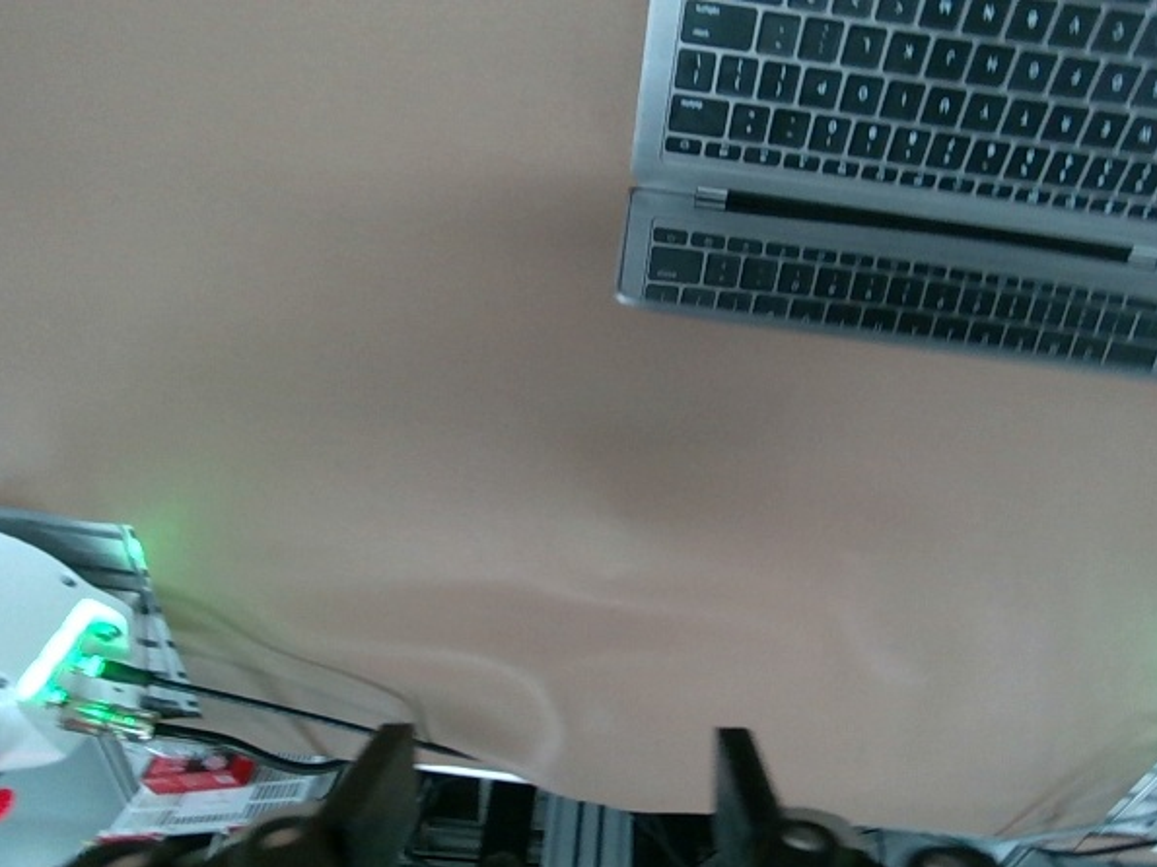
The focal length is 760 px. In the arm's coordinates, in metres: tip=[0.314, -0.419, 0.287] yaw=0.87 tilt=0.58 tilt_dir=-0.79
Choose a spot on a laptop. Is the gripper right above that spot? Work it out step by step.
Laptop: at (984, 175)
Where the gripper would land: (618, 250)
Gap right in the picture ~ 0.175 m
Gap up in the picture ~ 0.038 m
Picture right, in the arm's axes = (cos(yaw), sin(yaw)) = (cos(0.87), sin(0.87)) = (0.645, 0.764)
Picture up, in the arm's axes = (-sin(yaw), cos(yaw)) = (-0.764, 0.645)
Move = gap right * picture right + gap up * picture up = 0.175 * (0.645, 0.764) + 0.038 * (-0.764, 0.645) = (0.084, 0.158) m
New position = tip + move = (0.314, -0.419) + (0.084, 0.158) = (0.398, -0.261) m
Length of the move = sqrt(0.084**2 + 0.158**2) = 0.179 m
Lined up (within 0.02 m)? 0.179 >= 0.02, so no
